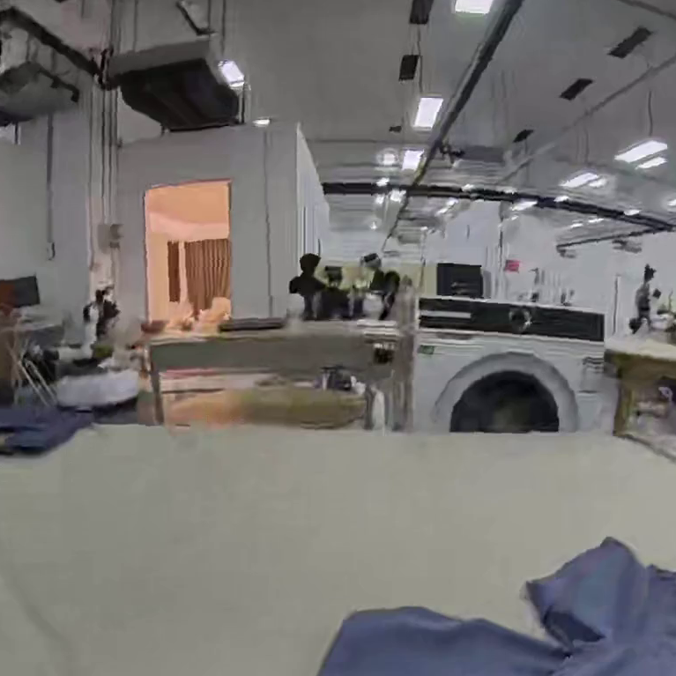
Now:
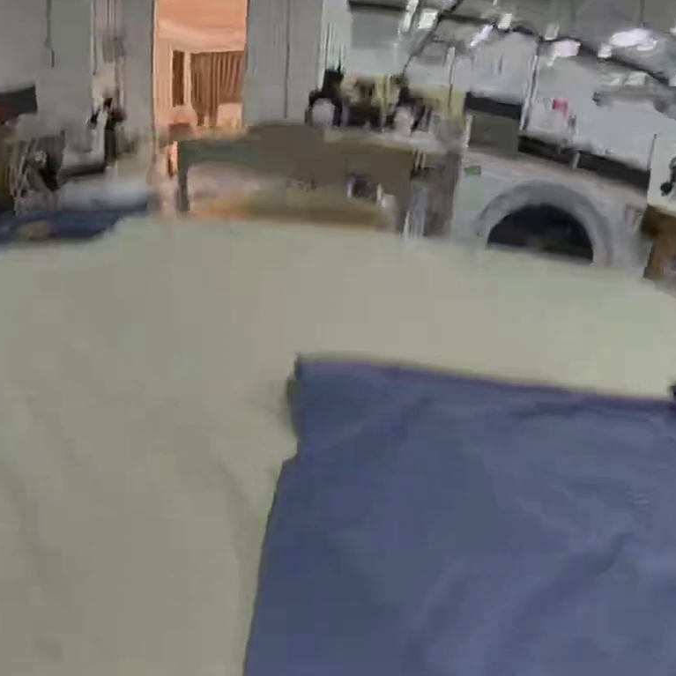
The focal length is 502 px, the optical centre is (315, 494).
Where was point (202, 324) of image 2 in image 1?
[107, 563]
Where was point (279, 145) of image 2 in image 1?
[250, 342]
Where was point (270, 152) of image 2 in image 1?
[243, 349]
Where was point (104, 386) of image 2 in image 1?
out of view
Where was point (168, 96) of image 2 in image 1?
[164, 289]
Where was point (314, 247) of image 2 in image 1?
[252, 460]
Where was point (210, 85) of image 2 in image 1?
[202, 278]
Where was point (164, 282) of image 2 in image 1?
[89, 510]
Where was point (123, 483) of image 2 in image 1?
out of view
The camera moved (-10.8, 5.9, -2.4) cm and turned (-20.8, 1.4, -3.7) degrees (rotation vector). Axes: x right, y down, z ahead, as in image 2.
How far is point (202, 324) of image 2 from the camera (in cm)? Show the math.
In image 1: (107, 563)
Lens distortion: too large to triangulate
Depth by eye ≈ 50.3 cm
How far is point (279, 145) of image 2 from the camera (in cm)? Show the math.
In image 1: (250, 342)
Lens distortion: too large to triangulate
Depth by eye ≈ 123.1 cm
